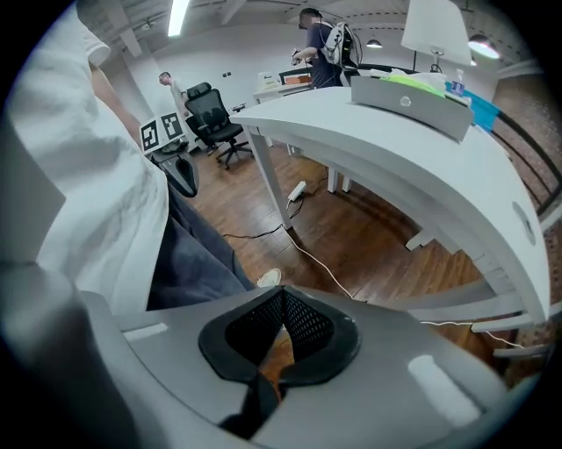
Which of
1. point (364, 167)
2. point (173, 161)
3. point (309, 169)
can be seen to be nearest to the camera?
point (364, 167)

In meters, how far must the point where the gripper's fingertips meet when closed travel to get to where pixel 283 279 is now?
0.759

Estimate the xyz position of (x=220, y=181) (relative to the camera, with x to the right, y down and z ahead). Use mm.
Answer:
(-804, -539, 1603)

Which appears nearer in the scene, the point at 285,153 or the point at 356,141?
the point at 356,141

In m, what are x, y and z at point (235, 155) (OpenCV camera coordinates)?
(-0.745, -1.069, 1.931)

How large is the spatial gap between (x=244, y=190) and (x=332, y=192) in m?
0.888

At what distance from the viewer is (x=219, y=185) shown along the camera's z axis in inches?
60.99

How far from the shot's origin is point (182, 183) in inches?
9.34

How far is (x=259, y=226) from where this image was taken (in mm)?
1064

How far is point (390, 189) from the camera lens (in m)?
0.157

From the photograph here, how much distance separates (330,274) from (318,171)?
39.48 inches

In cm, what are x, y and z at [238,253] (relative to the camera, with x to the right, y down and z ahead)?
(-33.7, 23.7, 97.6)

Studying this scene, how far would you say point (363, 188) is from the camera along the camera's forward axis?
41.09 inches

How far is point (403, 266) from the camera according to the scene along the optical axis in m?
0.655

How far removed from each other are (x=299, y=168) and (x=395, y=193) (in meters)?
1.342

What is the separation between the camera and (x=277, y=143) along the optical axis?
6.071 feet

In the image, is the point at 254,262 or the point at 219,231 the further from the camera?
the point at 219,231

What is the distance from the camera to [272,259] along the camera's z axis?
0.890 meters

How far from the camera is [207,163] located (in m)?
2.045

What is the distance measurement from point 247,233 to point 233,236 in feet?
0.433

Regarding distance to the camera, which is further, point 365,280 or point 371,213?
point 371,213

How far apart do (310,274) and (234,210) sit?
89.7 cm

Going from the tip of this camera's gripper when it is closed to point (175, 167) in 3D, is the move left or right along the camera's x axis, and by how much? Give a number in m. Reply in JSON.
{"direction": "left", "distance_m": 0.227}

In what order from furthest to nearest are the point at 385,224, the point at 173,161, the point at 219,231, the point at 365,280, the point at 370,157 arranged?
1. the point at 219,231
2. the point at 385,224
3. the point at 365,280
4. the point at 173,161
5. the point at 370,157

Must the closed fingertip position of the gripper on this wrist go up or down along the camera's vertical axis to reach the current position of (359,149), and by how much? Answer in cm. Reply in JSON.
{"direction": "up", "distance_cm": 14.0}

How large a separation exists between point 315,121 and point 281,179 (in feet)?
3.907

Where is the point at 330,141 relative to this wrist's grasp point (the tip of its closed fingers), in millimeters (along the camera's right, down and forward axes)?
(74, -165, 54)
